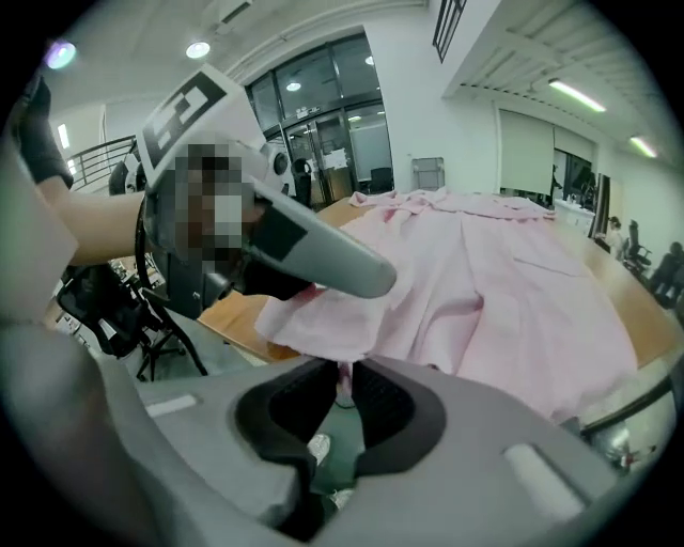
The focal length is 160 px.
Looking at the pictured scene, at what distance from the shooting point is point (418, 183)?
302.0 centimetres

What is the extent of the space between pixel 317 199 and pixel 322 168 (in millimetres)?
875

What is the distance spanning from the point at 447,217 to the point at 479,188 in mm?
3977

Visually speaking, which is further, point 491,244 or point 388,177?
point 388,177

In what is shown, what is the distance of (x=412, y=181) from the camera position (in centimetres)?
310.9

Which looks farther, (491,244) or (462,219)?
(462,219)

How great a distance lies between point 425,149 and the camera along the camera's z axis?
264.5 cm

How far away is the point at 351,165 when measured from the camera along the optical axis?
3.580m

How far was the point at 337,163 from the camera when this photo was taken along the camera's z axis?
365.6 cm

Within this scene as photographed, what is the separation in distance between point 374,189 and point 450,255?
390.0 cm

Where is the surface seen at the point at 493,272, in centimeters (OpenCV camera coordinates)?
(18.8, -0.1, 15.8)

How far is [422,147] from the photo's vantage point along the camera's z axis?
2656mm

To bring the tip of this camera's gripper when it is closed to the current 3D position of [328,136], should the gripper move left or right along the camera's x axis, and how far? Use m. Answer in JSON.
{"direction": "left", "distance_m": 0.346}

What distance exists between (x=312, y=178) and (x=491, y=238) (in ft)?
15.541

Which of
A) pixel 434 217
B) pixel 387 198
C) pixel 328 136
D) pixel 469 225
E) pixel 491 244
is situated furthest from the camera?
pixel 328 136

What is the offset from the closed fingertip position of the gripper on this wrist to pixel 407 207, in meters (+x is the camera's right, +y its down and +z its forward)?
(0.202, -0.251, 0.339)

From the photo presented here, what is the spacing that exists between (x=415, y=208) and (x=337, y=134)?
168.30 inches

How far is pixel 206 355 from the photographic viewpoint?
109.2 centimetres

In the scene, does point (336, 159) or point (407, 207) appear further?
point (336, 159)

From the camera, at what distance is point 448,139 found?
93.11 inches

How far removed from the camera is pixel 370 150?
328.1 centimetres

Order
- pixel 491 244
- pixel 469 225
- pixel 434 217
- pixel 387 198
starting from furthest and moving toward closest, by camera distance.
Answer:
1. pixel 387 198
2. pixel 434 217
3. pixel 469 225
4. pixel 491 244

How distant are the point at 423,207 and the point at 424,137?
364.9cm

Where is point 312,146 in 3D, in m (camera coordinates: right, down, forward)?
(-0.787, -3.307, 3.528)

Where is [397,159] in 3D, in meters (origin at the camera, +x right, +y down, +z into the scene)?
(1.176, -2.480, 2.980)

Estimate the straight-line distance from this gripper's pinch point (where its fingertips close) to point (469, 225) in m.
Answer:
0.363
